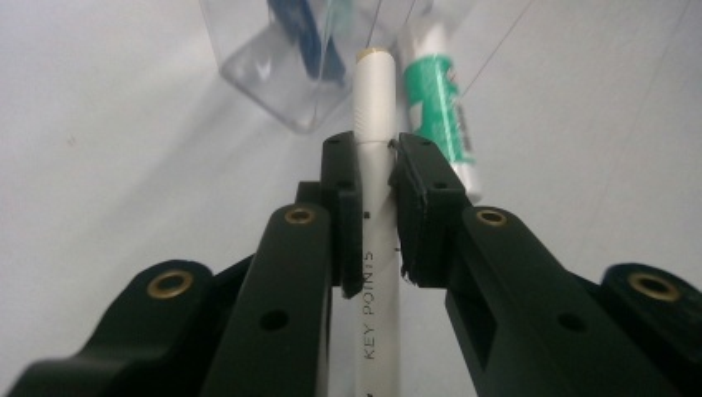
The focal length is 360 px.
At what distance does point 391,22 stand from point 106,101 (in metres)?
0.15

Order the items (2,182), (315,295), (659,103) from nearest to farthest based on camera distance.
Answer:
(315,295), (2,182), (659,103)

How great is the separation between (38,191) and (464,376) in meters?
0.19

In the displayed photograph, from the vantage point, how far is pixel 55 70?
0.17 m

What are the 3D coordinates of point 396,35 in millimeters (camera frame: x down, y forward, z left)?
(-93, 204, -26)

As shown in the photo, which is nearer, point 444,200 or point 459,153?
point 444,200

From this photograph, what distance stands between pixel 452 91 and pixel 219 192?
0.12 metres

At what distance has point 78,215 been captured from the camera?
5.77 inches

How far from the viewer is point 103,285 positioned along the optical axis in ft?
0.45

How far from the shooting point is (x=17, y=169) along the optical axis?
14.9 centimetres

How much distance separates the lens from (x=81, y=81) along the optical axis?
0.17 metres

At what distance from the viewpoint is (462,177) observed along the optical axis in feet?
0.49

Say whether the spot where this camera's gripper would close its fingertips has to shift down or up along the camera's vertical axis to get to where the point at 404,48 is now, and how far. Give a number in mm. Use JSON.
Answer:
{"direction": "up", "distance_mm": 71}

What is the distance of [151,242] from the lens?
0.482 ft

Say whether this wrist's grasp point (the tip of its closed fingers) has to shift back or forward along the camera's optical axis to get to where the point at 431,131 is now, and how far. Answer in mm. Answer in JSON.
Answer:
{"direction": "forward", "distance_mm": 52}

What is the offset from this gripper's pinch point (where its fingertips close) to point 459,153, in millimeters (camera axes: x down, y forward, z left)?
(-15, 47, -42)

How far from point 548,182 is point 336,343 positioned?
0.440ft

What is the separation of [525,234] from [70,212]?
168mm

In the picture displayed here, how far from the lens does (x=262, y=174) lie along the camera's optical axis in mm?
165

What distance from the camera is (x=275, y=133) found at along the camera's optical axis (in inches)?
6.84

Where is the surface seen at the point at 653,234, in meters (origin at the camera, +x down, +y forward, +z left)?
(0.018, 0.184, -0.156)

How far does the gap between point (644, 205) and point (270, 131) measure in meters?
0.20

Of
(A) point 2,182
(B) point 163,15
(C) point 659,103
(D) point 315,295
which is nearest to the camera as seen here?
(D) point 315,295

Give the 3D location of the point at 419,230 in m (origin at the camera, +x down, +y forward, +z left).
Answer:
(0.007, 0.075, -0.014)

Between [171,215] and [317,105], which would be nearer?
[171,215]

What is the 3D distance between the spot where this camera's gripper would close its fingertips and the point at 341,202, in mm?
35
